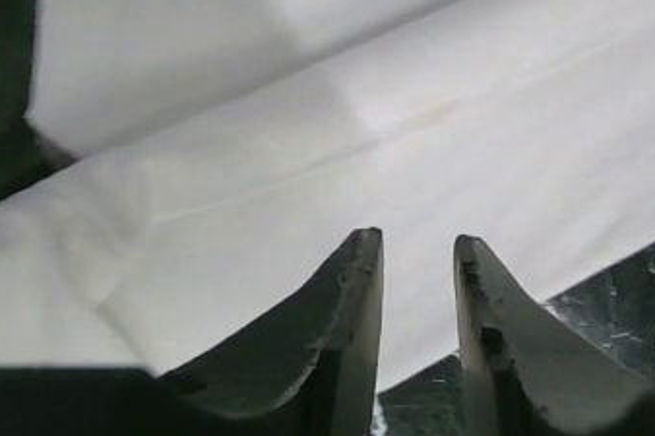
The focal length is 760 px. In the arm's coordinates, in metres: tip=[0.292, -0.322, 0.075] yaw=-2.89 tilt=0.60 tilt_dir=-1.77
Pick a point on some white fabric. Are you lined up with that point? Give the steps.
White fabric: pixel (593, 99)
Going straight down, the gripper lands at: (354, 156)
Error right in the picture: about 0.072 m
Error up in the picture: about 0.011 m
Picture right, in the arm's axes = (cos(yaw), sin(yaw)) = (cos(-2.89), sin(-2.89)) = (-0.969, -0.249)
Picture up, in the arm's axes = (-sin(yaw), cos(yaw)) = (0.249, -0.969)
Move = error right * picture right + error up * picture up = 0.072 * (-0.969, -0.249) + 0.011 * (0.249, -0.969) = (-0.067, -0.029) m
New position = tip + move = (0.292, -0.322) + (-0.067, -0.029) = (0.225, -0.351) m
Length of the move = sqrt((-0.067)^2 + (-0.029)^2) = 0.073 m
Lined up (within 0.02 m)? 0.073 >= 0.02, so no
